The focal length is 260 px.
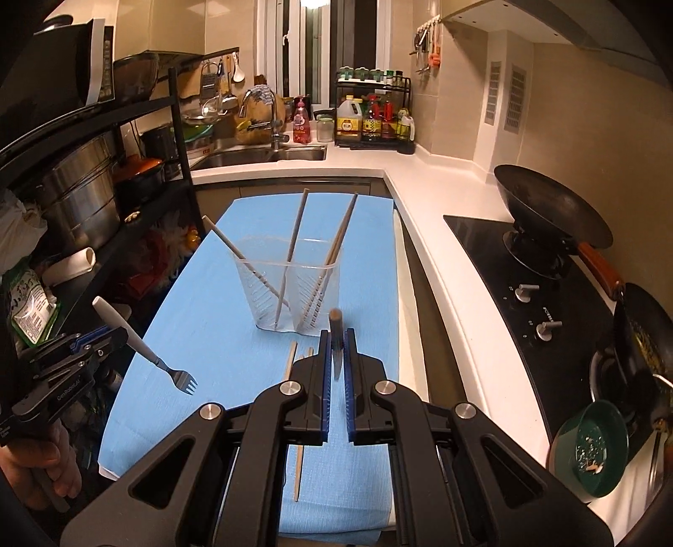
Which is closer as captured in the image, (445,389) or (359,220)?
(445,389)

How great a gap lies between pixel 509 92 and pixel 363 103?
2.455ft

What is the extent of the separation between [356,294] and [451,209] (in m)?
0.421

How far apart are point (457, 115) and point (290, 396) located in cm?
118.7

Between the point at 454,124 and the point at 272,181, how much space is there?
814mm

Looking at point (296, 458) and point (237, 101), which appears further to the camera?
point (237, 101)

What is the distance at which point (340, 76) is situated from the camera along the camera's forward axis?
1.029m

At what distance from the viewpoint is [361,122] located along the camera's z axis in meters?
1.159

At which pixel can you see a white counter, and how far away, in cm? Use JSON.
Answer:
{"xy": [437, 197], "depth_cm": 74.3}

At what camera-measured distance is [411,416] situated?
6.5 cm

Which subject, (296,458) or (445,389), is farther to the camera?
(445,389)

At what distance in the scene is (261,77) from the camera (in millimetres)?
1131

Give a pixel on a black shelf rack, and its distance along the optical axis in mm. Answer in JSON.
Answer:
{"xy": [184, 149], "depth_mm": 815}

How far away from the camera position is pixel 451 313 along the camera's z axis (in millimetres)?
390

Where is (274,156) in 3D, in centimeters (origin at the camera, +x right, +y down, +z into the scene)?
(-32.2, -61.6, 121.1)

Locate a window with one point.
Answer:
(319, 46)

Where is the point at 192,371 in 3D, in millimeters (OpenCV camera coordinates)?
(-234, 155, 354)

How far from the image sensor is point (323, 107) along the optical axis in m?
1.320

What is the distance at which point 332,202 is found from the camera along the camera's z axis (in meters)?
0.769

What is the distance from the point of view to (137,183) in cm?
65.8
